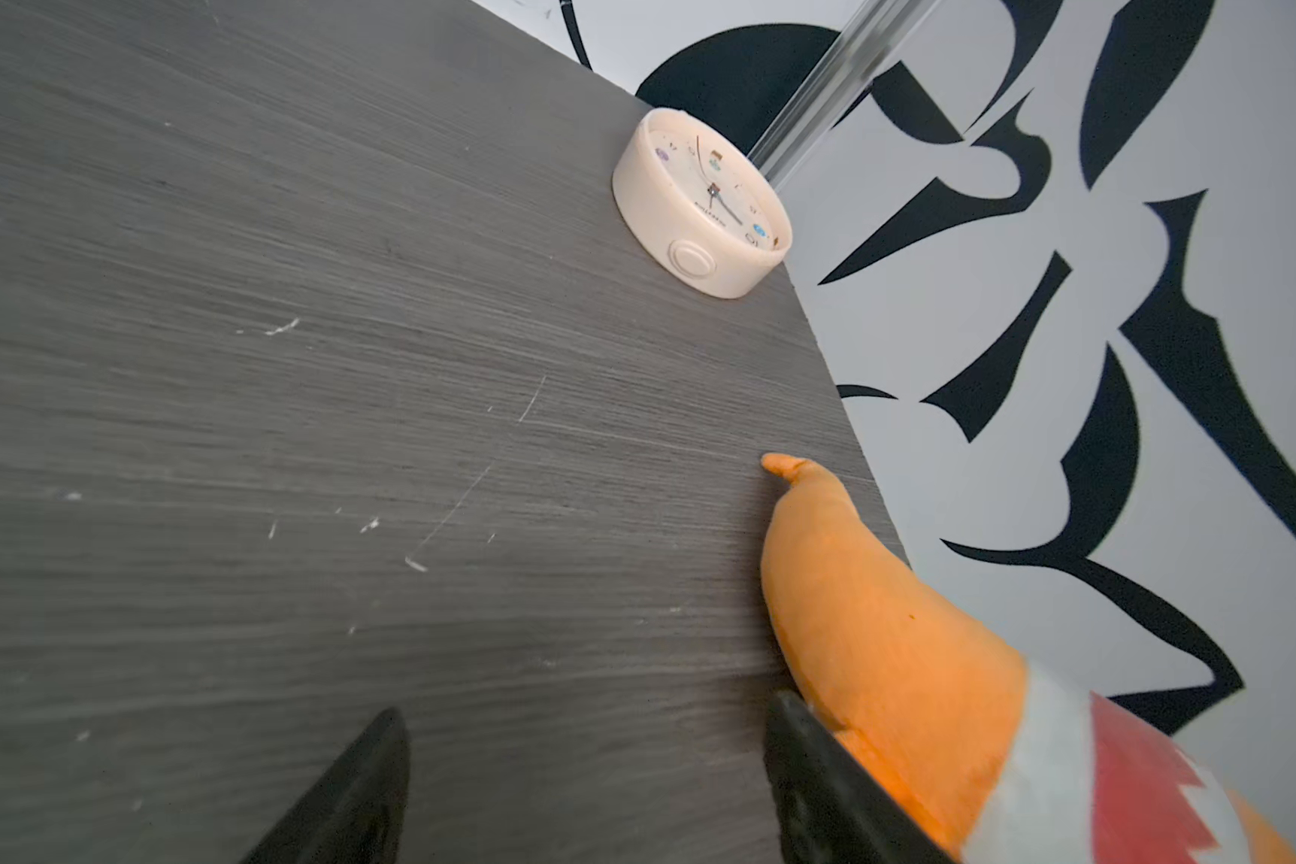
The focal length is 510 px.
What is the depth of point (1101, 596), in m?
0.279
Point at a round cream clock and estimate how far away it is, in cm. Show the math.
Position in the image: (699, 204)
Endpoints: (631, 139), (766, 274)
Apparent size = √((766 - 631)² + (274 - 139)²) = 191 px
Actual size ≈ 11.1 cm
Distance from the camera = focal length · actual size / apparent size = 510 · 11.1 / 191 = 29.6 cm
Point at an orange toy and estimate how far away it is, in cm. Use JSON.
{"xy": [1024, 771], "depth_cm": 13.4}
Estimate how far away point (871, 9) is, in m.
0.420
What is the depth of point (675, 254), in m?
0.302
